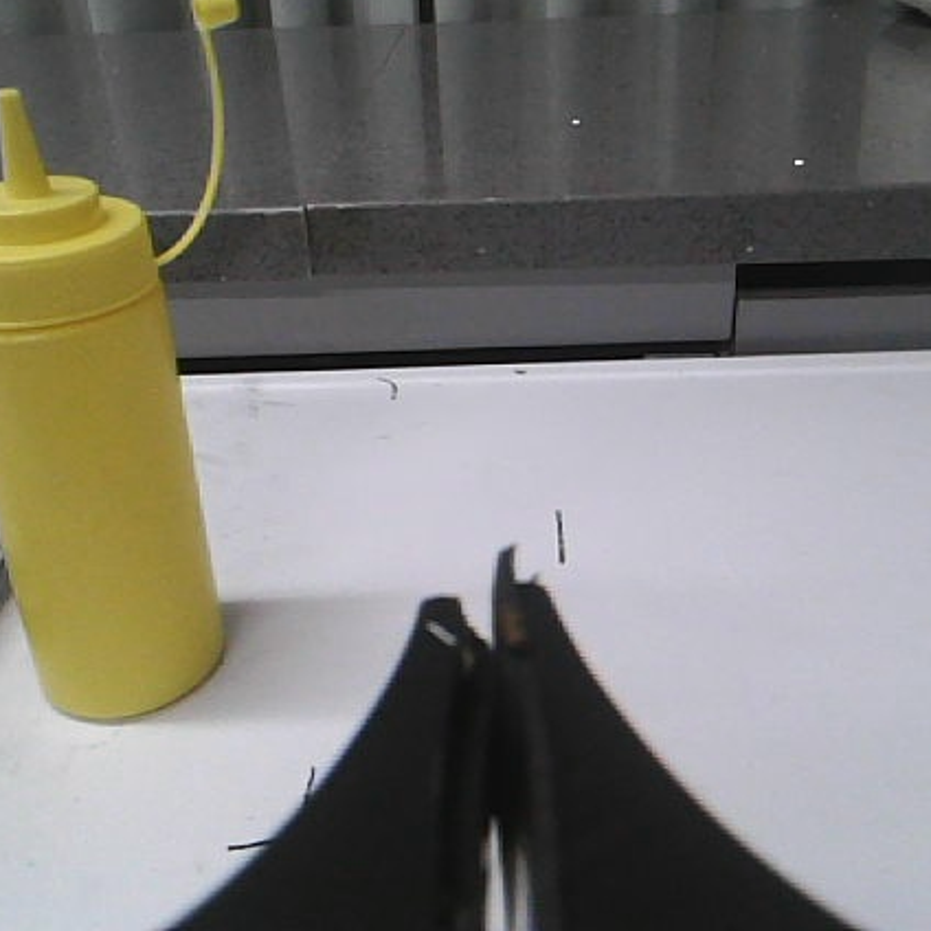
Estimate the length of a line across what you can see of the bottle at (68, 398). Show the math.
Physical span ≈ 20.1 cm
Edge pixels: (7, 91), (132, 713)
Apparent span = √((132 − 7)² + (713 − 91)²) = 634 px
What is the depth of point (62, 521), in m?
0.328
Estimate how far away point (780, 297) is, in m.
0.587
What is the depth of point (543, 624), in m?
0.103
